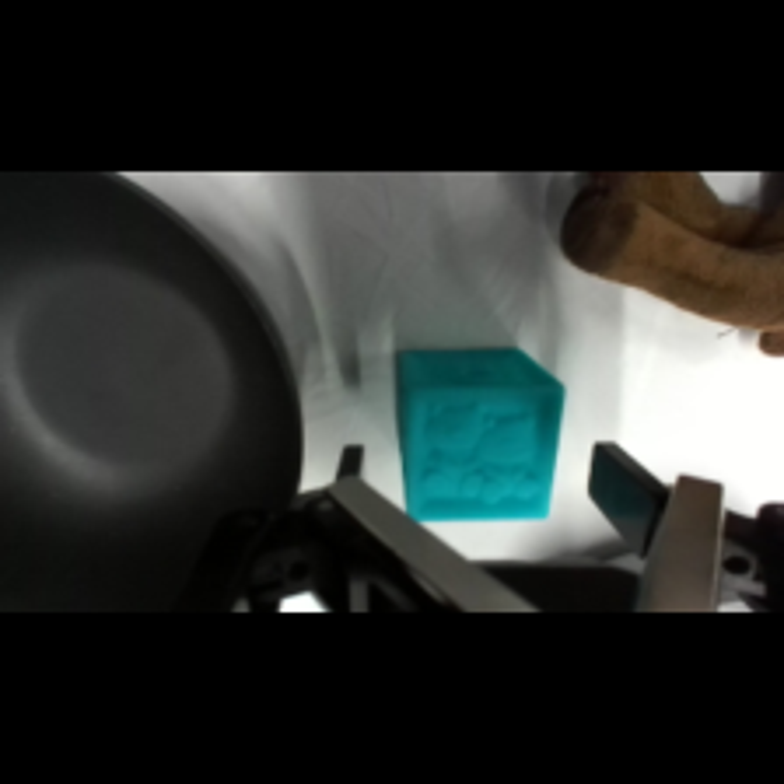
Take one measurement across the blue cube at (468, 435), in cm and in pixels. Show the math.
True size ≈ 5.7 cm
Edges: (400, 435), (558, 435)
Apparent size = 558 - 400 = 158 px
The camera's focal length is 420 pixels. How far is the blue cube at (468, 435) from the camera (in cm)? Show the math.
Distance = focal length · true size / apparent size = 420 · 5.7 / 158 = 15.2 cm
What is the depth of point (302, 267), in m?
0.175
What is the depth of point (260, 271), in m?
0.175
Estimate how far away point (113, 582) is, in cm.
17.7
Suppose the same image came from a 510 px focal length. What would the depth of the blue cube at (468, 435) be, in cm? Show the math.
Distance = focal length · true size / apparent size = 510 · 5.7 / 158 = 18.4 cm
